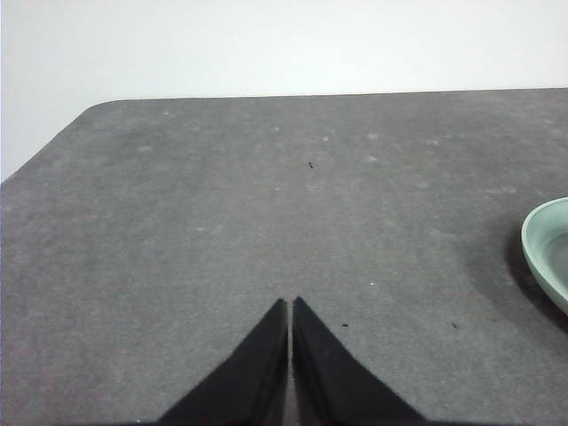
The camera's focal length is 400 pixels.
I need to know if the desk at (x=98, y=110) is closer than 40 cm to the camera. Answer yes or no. No.
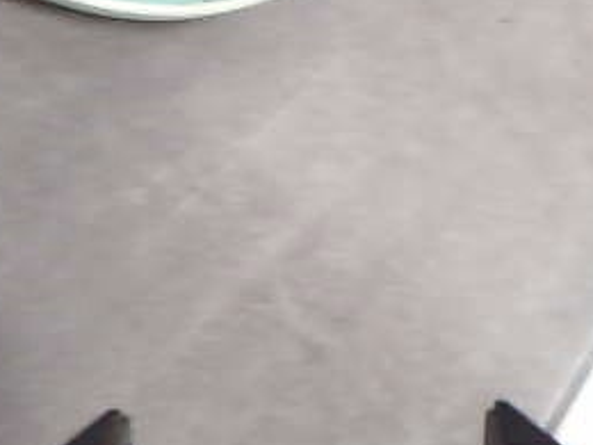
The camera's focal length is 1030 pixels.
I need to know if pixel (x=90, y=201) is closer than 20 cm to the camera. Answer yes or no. No.
